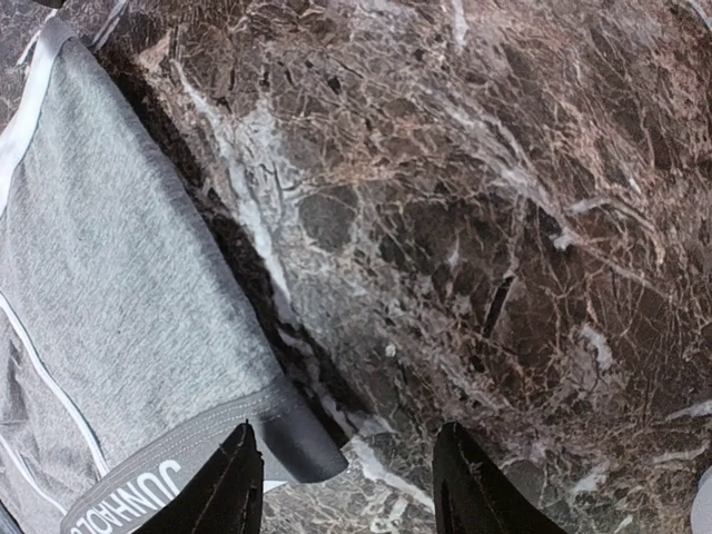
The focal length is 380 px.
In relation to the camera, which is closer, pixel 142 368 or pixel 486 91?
pixel 486 91

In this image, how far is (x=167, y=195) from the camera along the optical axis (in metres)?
0.099

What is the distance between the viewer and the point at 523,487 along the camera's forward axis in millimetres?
95

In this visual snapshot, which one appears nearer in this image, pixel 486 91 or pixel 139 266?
pixel 486 91

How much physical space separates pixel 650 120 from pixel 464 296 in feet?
0.234

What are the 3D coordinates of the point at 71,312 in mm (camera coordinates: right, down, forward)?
(-107, 17, 121)

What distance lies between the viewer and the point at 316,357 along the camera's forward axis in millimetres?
105

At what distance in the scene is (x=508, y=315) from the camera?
90 mm

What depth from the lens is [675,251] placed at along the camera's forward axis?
0.076 meters

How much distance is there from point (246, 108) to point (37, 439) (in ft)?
0.679

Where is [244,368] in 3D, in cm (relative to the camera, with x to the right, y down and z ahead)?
(-2.8, 2.8, 9.9)

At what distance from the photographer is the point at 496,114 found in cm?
8.4

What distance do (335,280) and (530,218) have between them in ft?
0.172

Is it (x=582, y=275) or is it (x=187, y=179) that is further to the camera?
(x=187, y=179)

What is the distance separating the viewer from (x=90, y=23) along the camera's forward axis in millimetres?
111

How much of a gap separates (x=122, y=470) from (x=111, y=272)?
3.44 inches

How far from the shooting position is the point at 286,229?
101 millimetres
